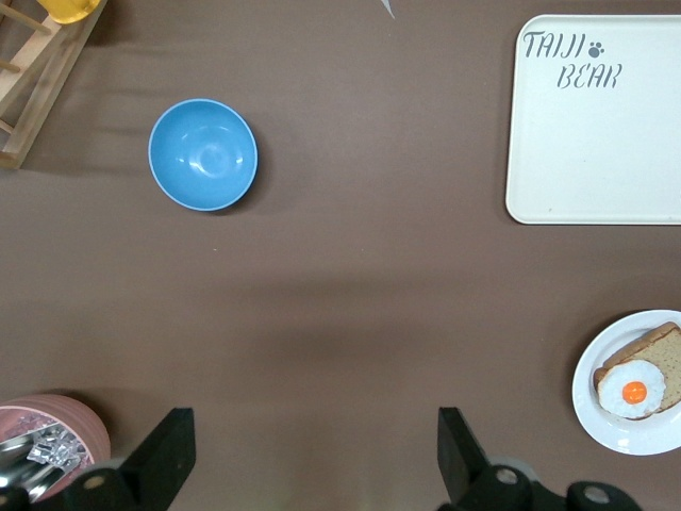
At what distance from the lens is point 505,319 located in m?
0.595

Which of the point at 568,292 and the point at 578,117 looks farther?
the point at 568,292

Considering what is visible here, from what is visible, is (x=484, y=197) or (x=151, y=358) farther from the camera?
(x=151, y=358)

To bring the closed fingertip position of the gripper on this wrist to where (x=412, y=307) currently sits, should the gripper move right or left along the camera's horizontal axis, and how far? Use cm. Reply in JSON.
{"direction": "right", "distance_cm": 10.8}

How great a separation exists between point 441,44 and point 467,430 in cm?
52.9

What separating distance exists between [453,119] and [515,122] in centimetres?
8.3

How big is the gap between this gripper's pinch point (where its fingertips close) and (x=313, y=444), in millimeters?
515

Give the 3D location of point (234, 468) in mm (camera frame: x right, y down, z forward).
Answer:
(-170, 324, 636)

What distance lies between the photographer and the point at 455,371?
0.608 metres

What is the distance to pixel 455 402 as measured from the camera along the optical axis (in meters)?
0.617

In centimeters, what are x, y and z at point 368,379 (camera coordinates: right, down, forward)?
(3.7, 17.7, 61.0)

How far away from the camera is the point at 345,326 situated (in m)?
0.596

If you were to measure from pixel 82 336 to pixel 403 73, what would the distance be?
0.586m

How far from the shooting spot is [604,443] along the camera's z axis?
1.966ft

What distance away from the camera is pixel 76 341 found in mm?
600

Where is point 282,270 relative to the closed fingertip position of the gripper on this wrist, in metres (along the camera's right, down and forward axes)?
(-0.076, -0.047, 0.417)

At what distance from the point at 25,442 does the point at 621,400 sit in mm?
869

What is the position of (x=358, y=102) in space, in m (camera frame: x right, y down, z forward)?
(0.019, -0.208, 0.542)

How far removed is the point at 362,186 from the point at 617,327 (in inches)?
16.13

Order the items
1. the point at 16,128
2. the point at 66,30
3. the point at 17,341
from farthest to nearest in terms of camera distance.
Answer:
the point at 17,341 → the point at 16,128 → the point at 66,30

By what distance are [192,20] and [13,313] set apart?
483 millimetres

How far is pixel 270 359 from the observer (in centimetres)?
60.5

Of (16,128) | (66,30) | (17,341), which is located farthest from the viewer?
(17,341)

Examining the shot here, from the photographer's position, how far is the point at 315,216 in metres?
0.568

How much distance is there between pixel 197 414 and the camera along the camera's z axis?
2.034 feet

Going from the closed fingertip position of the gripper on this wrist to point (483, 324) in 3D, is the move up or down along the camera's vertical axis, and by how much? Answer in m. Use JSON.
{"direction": "down", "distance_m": 0.030}
